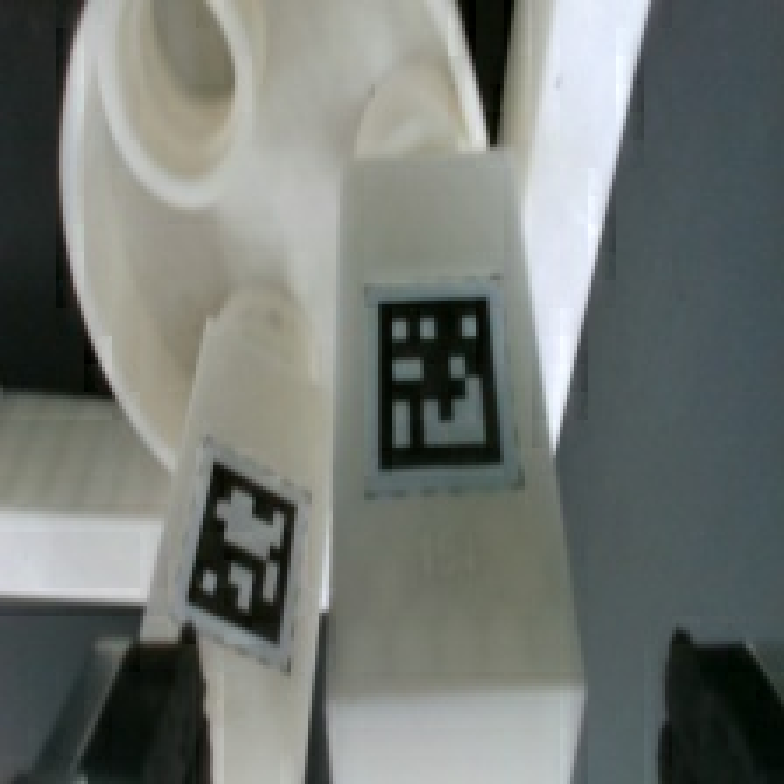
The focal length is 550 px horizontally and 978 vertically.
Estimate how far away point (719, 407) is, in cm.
19.7
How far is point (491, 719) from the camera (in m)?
0.077
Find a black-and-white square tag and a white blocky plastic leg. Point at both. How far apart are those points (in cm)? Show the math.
Black-and-white square tag: at (439, 397), depth: about 9.3 cm
White blocky plastic leg: at (456, 656), depth: about 7.8 cm
Offset in the image plane: about 2.0 cm
Depth offset = 9.3 - 7.8 = 1.5 cm
Total distance = sqrt(offset in the image plane^2 + depth offset^2) = sqrt(2.0^2 + 1.5^2) = 2.5 cm
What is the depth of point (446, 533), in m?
0.084
